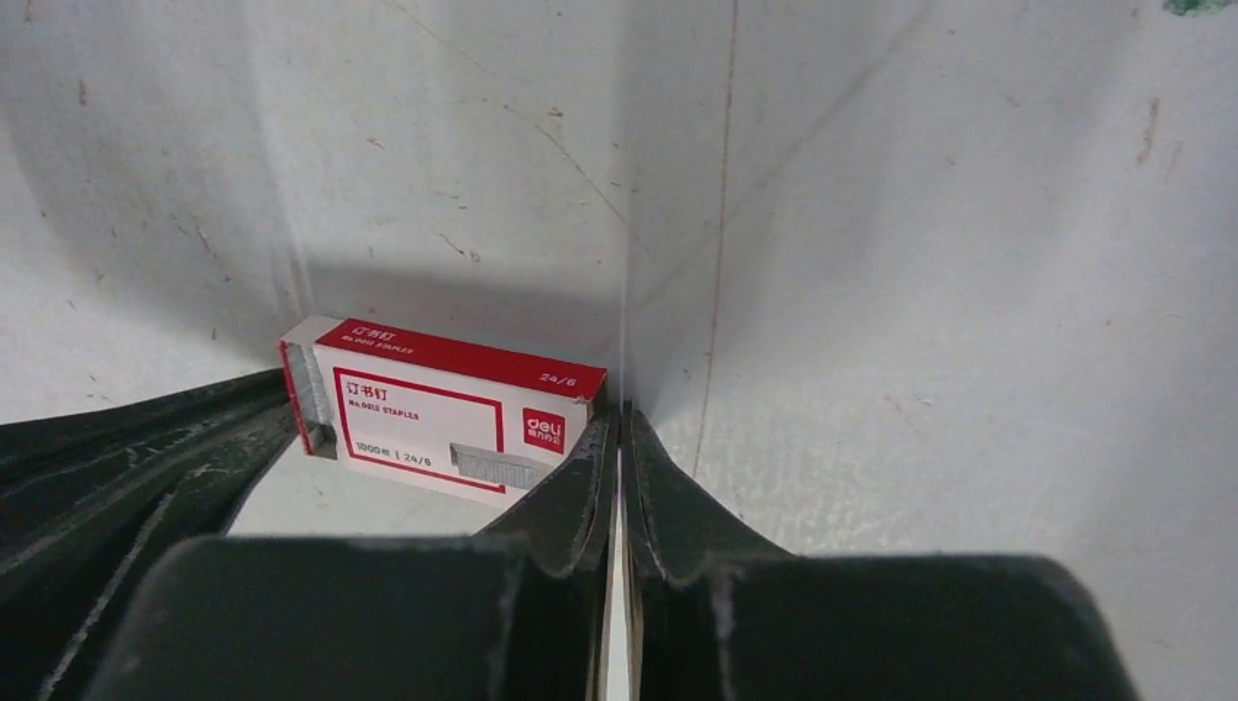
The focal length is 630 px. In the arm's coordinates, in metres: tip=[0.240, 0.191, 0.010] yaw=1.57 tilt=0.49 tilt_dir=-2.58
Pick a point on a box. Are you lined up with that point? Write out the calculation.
Box: pixel (444, 415)
Spot straight below the gripper: (620, 416)
Offset right in the image ~ -0.037 m
Offset up in the image ~ 0.004 m
Image right, in the arm's axes = (cos(yaw), sin(yaw)) = (cos(1.57), sin(1.57)) = (0.001, 1.000)
Image up, in the arm's axes = (-sin(yaw), cos(yaw)) = (-1.000, 0.001)
Move = offset right * image right + offset up * image up = -0.037 * (0.001, 1.000) + 0.004 * (-1.000, 0.001) = (-0.004, -0.037) m
Target = tip + move = (0.240, 0.191) + (-0.004, -0.037) = (0.236, 0.154) m
Distance to move = sqrt((-0.004)**2 + (-0.037)**2) = 0.037 m
Lined up (within 0.02 m)? 0.037 >= 0.02, so no
